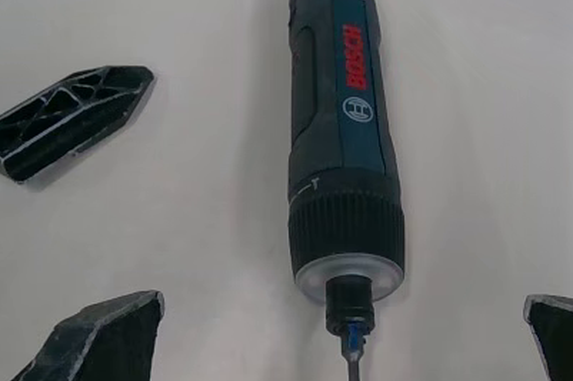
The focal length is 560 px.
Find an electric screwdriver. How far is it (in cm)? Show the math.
Location: (346, 136)
Opposite edges: (290, 256), (405, 256)
Size in pixels = 405 - 290 = 115 px
True size: about 3.3 cm
Depth = focal length * true size / size in pixels = 560 * 3.3 / 115 = 16.1 cm
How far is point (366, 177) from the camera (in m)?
0.165
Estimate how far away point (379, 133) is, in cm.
17.9
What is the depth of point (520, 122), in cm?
22.6
